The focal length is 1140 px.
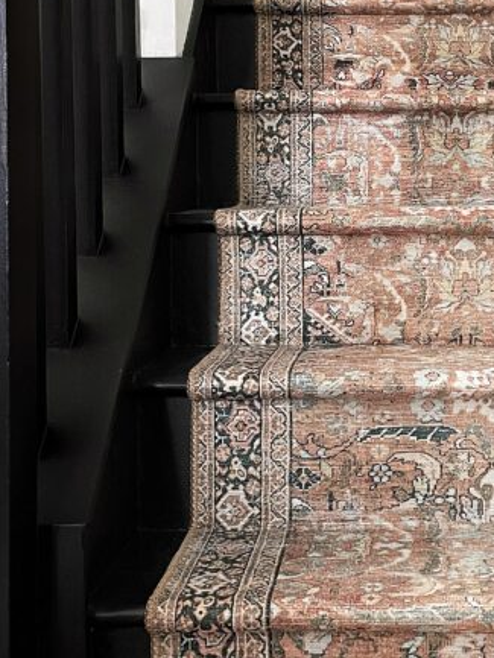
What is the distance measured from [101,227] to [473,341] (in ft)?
1.69

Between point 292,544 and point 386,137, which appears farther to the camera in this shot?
point 386,137

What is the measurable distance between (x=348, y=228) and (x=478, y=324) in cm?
22

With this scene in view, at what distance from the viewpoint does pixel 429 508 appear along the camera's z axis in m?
1.34

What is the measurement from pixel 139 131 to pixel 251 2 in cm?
49

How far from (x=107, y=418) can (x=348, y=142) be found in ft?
2.39

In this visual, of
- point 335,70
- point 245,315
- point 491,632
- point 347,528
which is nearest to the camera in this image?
point 491,632

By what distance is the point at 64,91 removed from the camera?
4.19 feet

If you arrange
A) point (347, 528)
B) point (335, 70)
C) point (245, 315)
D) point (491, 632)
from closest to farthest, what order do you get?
point (491, 632) → point (347, 528) → point (245, 315) → point (335, 70)

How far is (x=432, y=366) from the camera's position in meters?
1.35

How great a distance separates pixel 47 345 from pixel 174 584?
0.31 metres

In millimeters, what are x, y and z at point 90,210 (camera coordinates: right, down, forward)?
(-194, -149, 1446)

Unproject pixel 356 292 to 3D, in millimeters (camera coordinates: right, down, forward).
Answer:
(148, -50, 1546)

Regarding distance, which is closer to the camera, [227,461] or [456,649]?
[456,649]

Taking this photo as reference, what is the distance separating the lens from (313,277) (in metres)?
1.55

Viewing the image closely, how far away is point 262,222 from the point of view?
1.55 meters

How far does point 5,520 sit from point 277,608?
271mm

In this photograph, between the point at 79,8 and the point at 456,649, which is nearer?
the point at 456,649

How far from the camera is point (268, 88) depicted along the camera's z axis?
6.51 ft

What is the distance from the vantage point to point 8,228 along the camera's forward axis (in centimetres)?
104

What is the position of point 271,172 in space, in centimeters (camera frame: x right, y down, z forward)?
(4, -25, 178)

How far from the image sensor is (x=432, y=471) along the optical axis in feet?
4.37

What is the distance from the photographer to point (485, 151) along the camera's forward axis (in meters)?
1.74
